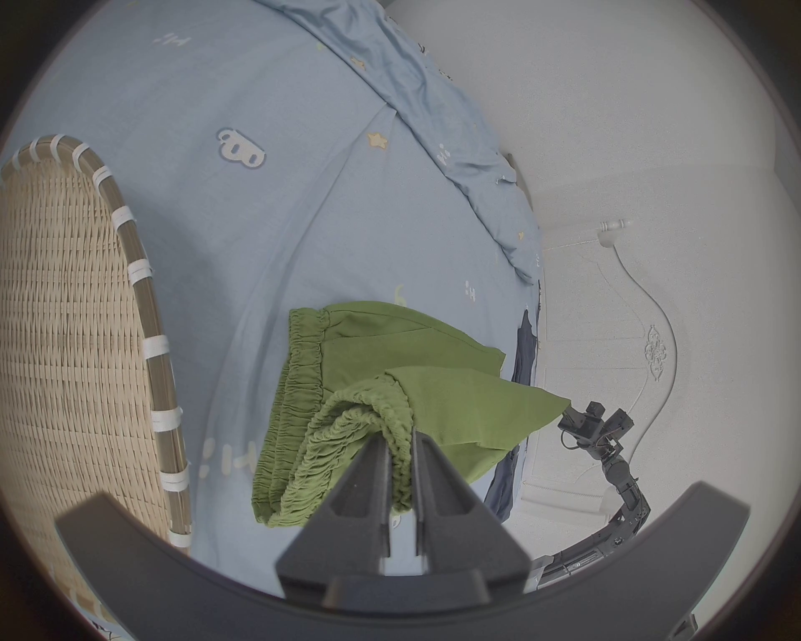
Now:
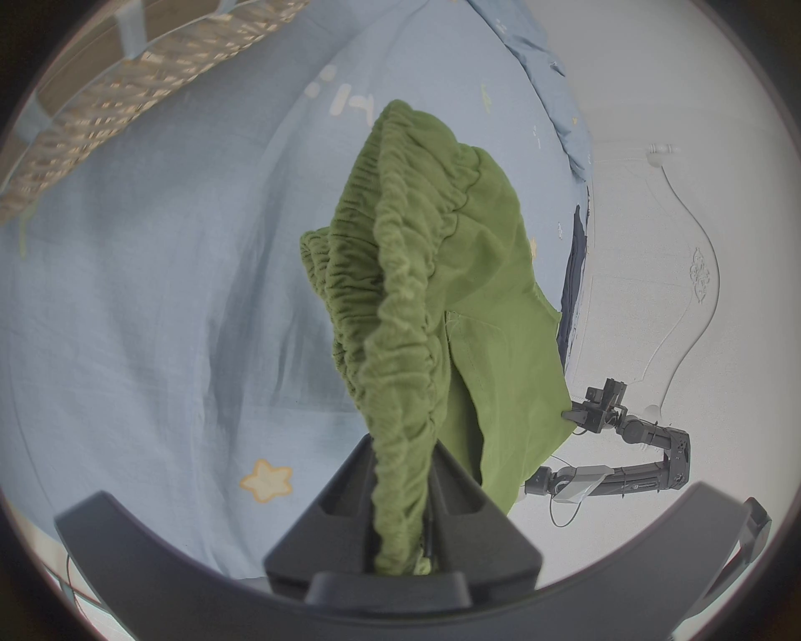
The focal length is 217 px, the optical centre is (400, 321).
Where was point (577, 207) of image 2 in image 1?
[525, 312]
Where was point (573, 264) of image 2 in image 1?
[519, 376]
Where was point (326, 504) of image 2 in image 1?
on the gripper
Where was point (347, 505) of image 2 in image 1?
on the gripper
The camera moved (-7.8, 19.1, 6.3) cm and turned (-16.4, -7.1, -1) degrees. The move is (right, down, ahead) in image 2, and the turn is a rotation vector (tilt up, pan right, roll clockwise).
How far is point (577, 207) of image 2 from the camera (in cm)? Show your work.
In image 1: (525, 312)
Lens distortion: too large to triangulate
Estimated depth ≈ 59.6 cm
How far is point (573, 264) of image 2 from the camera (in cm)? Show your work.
In image 1: (519, 376)
Lens distortion: too large to triangulate
Estimated depth ≈ 53.3 cm
